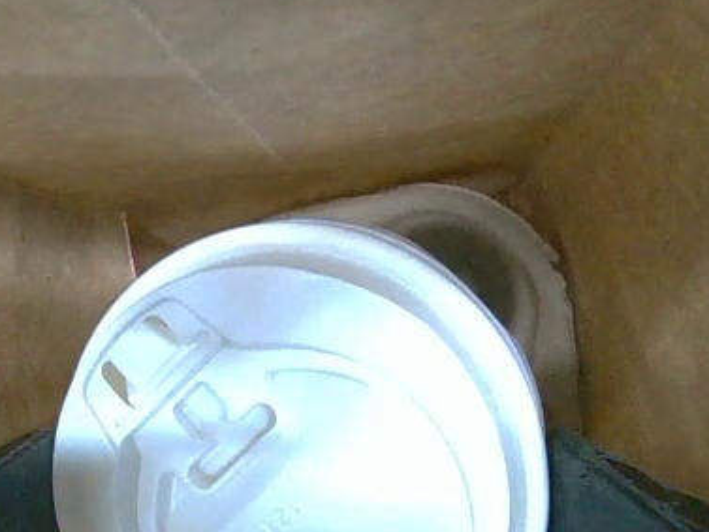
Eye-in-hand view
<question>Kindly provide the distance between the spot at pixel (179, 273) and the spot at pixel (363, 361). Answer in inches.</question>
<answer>1.4</answer>
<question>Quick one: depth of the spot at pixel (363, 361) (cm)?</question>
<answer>12.9</answer>
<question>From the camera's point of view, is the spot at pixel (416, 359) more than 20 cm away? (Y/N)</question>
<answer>N</answer>
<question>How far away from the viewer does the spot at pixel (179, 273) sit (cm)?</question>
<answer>13.6</answer>
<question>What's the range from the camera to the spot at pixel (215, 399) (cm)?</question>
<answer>13.3</answer>
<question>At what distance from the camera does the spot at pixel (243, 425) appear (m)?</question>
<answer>0.132</answer>
